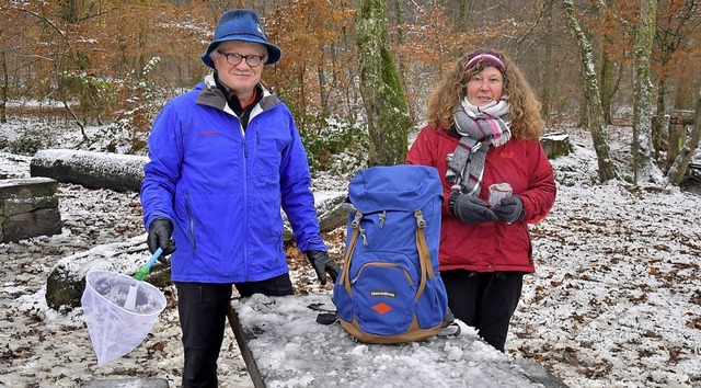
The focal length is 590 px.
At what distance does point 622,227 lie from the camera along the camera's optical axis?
28.2 feet

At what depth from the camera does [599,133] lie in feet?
39.3

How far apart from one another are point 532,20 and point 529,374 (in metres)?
22.5

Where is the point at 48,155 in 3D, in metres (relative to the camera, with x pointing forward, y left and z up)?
(10.44, 5.32, 0.69)

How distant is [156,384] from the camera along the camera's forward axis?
2.60 metres

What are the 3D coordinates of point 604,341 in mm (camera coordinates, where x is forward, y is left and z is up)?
(4652, -1991, -1157)

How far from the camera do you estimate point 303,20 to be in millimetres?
11758

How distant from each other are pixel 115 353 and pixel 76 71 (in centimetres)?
1520

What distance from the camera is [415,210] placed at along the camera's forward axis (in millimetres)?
2244

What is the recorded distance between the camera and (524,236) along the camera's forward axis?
2.88 meters

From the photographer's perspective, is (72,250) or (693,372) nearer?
(693,372)

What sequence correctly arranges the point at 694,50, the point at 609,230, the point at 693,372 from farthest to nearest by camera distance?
the point at 694,50
the point at 609,230
the point at 693,372

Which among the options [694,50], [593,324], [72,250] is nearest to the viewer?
[593,324]

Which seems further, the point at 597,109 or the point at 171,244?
the point at 597,109

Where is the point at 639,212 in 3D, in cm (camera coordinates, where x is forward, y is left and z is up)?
(977, -476, -30)

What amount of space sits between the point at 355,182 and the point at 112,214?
23.4 ft

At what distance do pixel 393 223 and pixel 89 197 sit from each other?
8544 mm

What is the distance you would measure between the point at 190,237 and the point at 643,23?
11.1 m

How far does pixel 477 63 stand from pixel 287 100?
939cm

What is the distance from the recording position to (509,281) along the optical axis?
288cm

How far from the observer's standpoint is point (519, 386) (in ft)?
6.47

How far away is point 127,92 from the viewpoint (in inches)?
589
